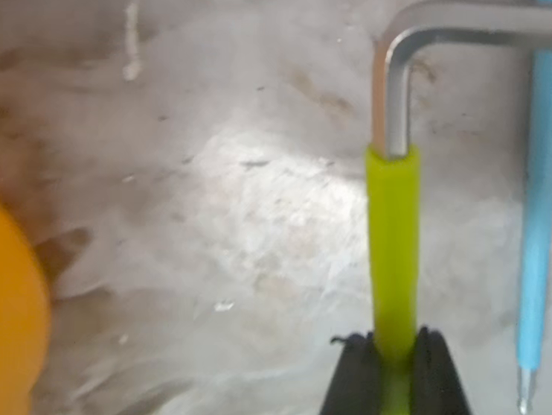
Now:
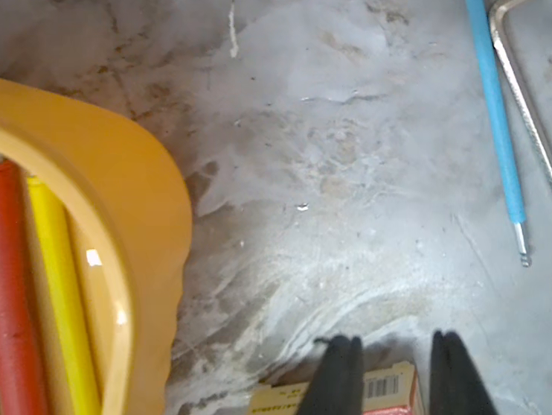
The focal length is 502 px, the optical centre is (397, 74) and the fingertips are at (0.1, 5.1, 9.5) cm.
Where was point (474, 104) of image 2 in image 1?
[506, 209]
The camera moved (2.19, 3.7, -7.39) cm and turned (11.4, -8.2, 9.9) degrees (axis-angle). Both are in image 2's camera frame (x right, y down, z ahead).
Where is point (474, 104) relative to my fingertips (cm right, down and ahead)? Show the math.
In image 1: (506, 209)
Lens distortion: small
Corrected for the turn = (506, 209) rotated by (-11.4, 8.2, -9.9) degrees = (630, 302)
Shift in y = 302 - 104 = 198 px
Pixels from centre = 302 - 74 = 228 px
Depth = (focal length × move down - pixels from centre × move ahead) / shift = (502 × 3.7 - 228 × (-7.39)) / 198 = (1857.4 - (-1684.92)) / 198 = 3542.32 / 198 = 17.9 cm
Right of the camera = (x - centre x) × depth / focal length = (474 - 397) × 17.9 / 502 = 2.7 cm
Down from the camera = (y - centre y) × depth / focal length = (104 - 74) × 17.9 / 502 = 1.1 cm
Offset = (right, down, depth) - fingertips = (2.7, 1.1, 17.9) - (0.1, 5.1, 9.5) = (2.6, -4.0, 8.4) cm
Is that point where the fingertips would close? no
